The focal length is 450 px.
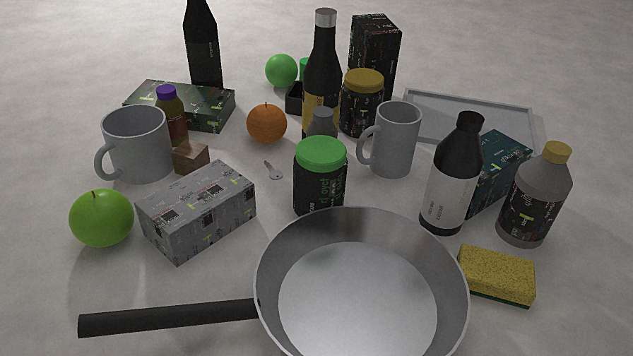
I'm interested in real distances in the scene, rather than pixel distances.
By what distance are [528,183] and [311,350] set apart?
329 mm

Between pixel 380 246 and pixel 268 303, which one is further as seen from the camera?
pixel 380 246

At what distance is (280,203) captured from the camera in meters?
0.657

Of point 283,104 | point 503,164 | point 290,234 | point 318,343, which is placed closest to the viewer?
point 318,343

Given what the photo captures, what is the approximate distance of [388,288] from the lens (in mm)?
545

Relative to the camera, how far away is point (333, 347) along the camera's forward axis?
0.483 metres

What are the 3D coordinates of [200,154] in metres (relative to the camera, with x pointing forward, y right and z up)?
(0.679, -0.176, 0.036)

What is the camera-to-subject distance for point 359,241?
0.600 m

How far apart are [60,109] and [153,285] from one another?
0.474m

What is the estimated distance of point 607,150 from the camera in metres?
0.794

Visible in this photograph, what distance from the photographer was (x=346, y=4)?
4.305ft

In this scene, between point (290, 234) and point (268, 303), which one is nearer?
point (268, 303)

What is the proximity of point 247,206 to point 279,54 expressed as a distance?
1.296 feet

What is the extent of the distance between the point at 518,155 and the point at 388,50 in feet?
0.941

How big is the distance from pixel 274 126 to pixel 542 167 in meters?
0.395

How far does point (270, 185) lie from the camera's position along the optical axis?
0.687 metres

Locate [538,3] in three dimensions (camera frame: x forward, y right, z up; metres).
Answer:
(1.388, 0.686, 0.540)

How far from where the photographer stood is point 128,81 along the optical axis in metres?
0.915

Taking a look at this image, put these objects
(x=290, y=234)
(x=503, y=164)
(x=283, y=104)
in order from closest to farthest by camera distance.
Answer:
(x=290, y=234)
(x=503, y=164)
(x=283, y=104)

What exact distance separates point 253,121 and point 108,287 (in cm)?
33.1

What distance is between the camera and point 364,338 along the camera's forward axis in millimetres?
492

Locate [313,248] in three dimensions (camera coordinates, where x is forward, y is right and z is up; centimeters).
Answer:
(58.6, -0.4, -9.2)
